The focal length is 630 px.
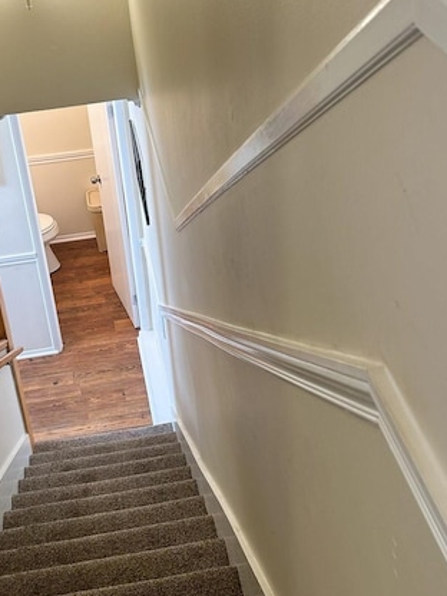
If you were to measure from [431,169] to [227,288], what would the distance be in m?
1.23

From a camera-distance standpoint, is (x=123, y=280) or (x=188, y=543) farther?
(x=123, y=280)

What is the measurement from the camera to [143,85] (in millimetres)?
3410

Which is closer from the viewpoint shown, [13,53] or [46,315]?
[13,53]

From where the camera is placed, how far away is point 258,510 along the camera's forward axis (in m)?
1.80

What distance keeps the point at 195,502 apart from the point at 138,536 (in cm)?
31

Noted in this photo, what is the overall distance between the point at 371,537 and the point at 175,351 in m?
2.86

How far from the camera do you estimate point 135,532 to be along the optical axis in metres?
2.57

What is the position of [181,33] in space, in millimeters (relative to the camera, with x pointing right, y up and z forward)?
(-136, 843, 1938)

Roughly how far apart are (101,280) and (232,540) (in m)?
6.20

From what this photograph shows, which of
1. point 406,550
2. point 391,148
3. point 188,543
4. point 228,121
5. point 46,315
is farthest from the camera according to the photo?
point 46,315

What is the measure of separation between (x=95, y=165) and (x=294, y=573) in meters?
7.45

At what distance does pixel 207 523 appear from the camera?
8.40ft

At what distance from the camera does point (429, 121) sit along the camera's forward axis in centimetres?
62

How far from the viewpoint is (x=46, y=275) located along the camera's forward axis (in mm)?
6077

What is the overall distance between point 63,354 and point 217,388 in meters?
4.42

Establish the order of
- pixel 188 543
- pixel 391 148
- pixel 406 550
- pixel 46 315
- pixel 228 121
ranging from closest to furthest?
pixel 391 148 < pixel 406 550 < pixel 228 121 < pixel 188 543 < pixel 46 315

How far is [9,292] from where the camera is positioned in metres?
6.03

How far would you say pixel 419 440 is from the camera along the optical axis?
29.5 inches

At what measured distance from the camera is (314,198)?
38.2 inches

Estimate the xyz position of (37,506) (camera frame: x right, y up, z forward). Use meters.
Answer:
(-0.89, -0.98, 3.04)

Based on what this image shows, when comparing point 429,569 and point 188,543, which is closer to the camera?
point 429,569

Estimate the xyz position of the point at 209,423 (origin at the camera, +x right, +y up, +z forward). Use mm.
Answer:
(-62, -496, 2614)
